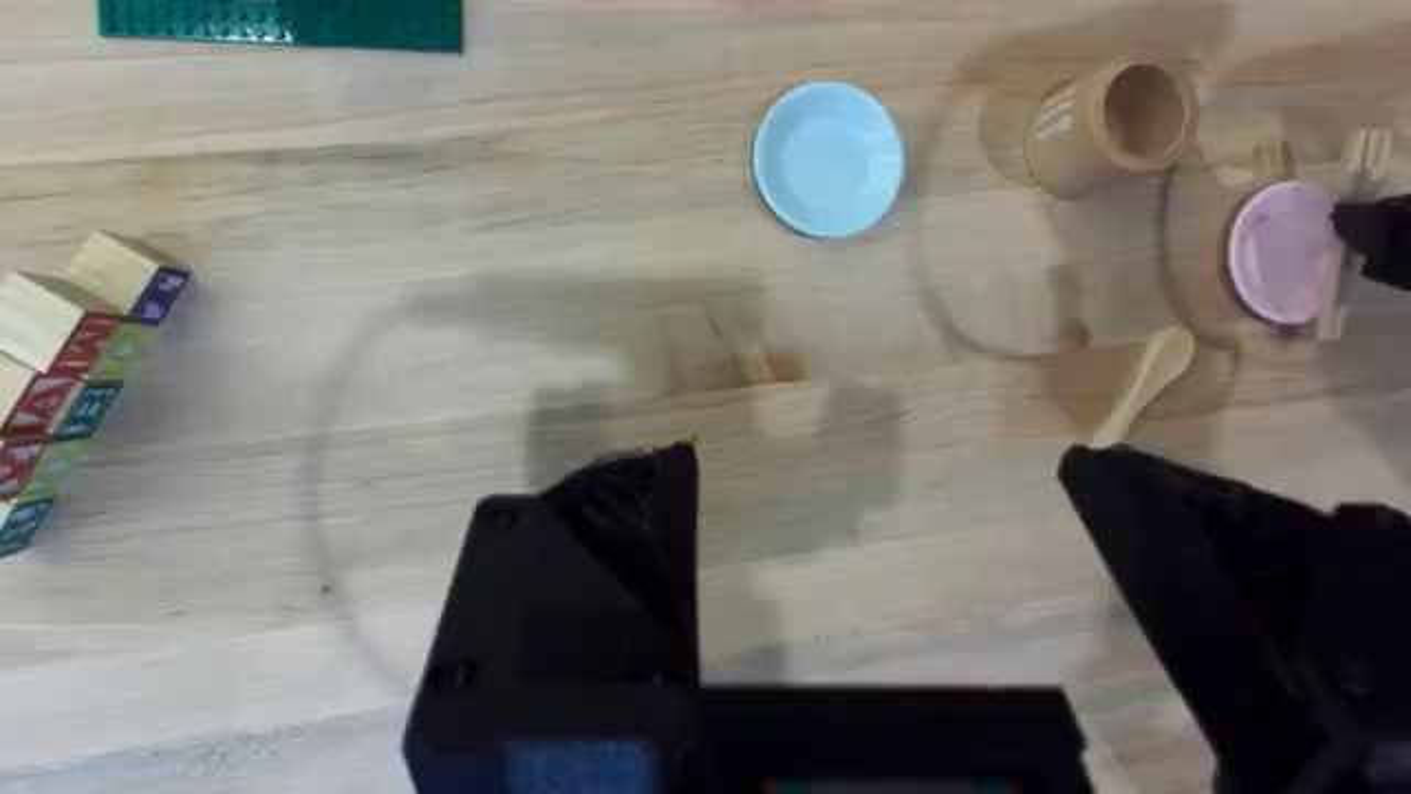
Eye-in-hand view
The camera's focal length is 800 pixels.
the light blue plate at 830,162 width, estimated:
7.8 cm.
